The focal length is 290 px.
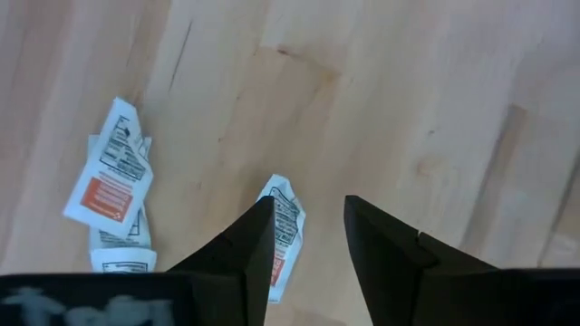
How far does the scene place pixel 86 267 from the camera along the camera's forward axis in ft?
0.491

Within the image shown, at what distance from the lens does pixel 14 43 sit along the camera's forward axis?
14.1cm

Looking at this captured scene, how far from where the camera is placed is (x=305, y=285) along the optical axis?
0.504 feet

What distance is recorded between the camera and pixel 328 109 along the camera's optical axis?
14.7 cm

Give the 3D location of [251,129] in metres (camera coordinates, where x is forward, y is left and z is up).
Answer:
(0.147, 0.018, 0.017)

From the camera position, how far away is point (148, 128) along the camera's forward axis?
14.6 centimetres

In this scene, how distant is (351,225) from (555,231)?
133 millimetres

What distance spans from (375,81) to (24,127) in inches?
6.89

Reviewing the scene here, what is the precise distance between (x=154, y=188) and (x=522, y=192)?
190mm

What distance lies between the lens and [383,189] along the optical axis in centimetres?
15.1

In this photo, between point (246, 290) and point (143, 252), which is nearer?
point (246, 290)

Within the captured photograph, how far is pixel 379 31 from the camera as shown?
0.477 feet

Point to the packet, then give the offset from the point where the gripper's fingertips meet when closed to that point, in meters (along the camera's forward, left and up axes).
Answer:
(283, 237), offset (0.040, 0.013, -0.019)

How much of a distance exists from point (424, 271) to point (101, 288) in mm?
55

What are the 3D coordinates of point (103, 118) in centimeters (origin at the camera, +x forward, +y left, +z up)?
(14.5, 9.1, 2.2)

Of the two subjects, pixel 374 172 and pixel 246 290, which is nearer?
pixel 246 290

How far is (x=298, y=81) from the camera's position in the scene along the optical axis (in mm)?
146
